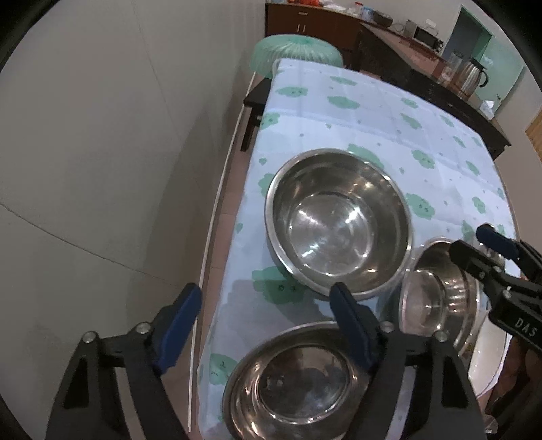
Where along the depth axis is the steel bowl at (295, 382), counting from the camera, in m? 0.189 metres
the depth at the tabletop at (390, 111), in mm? 357 millimetres
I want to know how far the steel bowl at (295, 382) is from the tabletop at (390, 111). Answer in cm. 54.4 centimetres
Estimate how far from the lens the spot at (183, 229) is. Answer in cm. 65.6 centimetres
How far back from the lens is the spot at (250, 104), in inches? 32.4 inches
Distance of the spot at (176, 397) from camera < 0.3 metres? no
